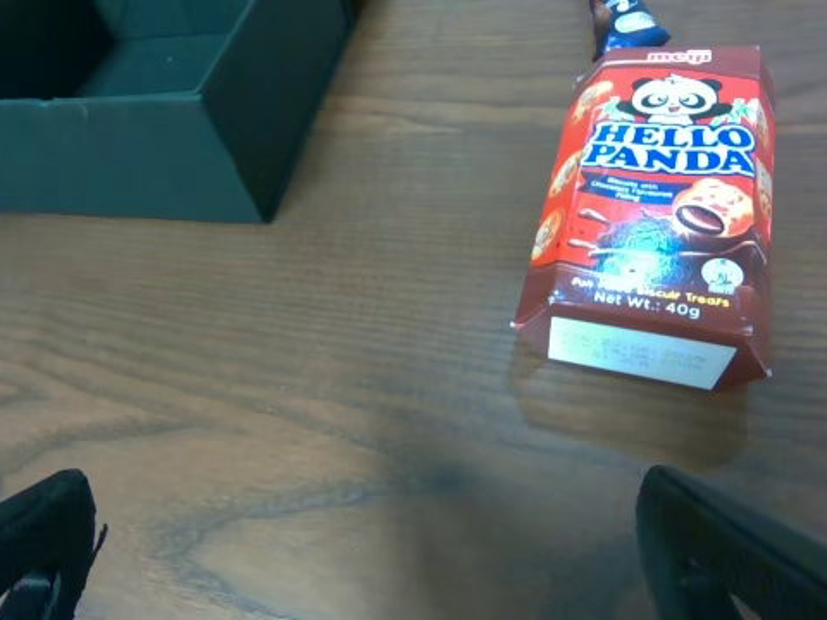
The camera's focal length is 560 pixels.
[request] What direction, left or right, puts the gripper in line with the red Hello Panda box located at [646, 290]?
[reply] right
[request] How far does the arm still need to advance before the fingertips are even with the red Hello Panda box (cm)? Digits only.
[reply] 9.0
